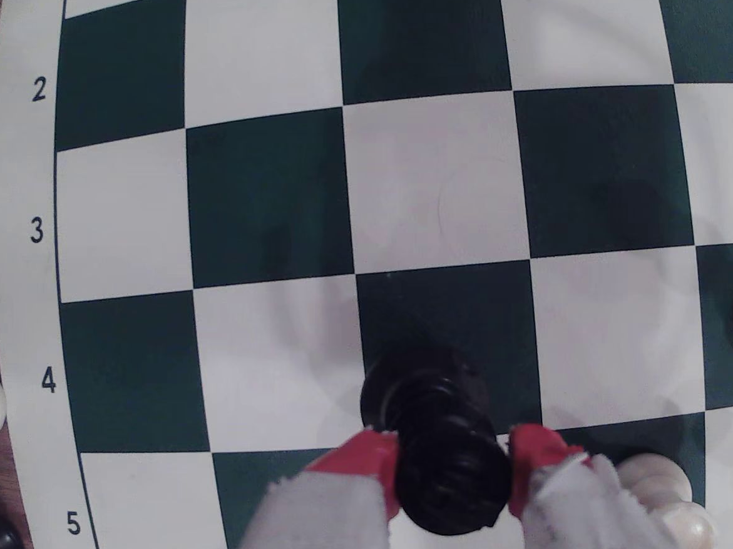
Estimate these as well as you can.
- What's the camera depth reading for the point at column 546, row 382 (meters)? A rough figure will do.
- The distance from the camera to the point at column 546, row 382 is 0.16 m.
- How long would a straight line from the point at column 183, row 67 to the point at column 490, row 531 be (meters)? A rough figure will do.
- Straight-line distance, the point at column 183, row 67 to the point at column 490, row 531: 0.13 m.
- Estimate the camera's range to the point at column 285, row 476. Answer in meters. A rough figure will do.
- As far as I can tell, the point at column 285, row 476 is 0.17 m from the camera.
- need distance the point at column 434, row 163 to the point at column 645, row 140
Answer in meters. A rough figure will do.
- From the point at column 434, row 163 to the point at column 645, row 140 it is 0.05 m.
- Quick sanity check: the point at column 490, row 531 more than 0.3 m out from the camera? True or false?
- false
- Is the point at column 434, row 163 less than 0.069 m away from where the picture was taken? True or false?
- false
